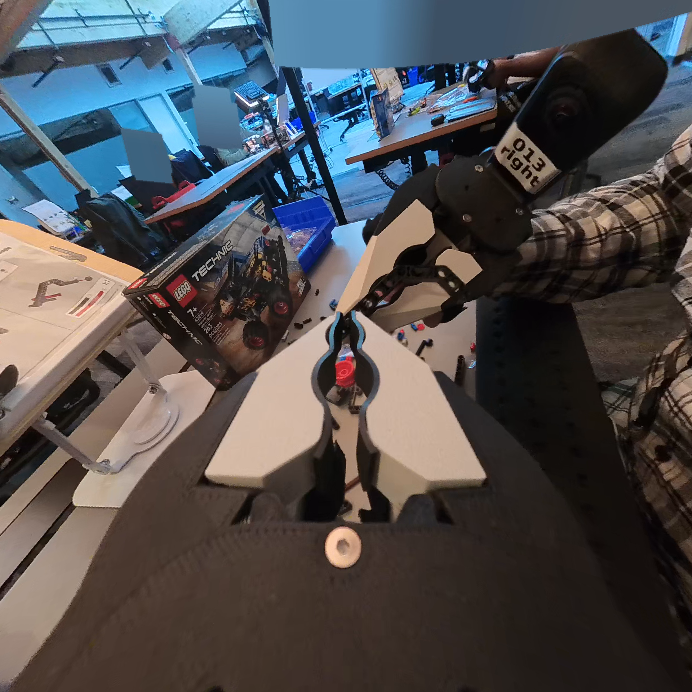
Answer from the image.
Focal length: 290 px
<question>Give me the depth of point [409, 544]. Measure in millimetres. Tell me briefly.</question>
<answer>Approximately 49 millimetres.</answer>
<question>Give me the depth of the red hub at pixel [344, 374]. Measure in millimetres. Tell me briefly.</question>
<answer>Approximately 377 millimetres.</answer>
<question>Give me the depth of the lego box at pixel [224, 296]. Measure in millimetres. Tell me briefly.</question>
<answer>Approximately 401 millimetres.</answer>
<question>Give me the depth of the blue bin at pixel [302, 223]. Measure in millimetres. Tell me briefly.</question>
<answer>Approximately 752 millimetres.</answer>
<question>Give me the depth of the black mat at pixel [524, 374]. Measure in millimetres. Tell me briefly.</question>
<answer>Approximately 284 millimetres.</answer>
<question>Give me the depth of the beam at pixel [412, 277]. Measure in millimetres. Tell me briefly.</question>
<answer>Approximately 182 millimetres.</answer>
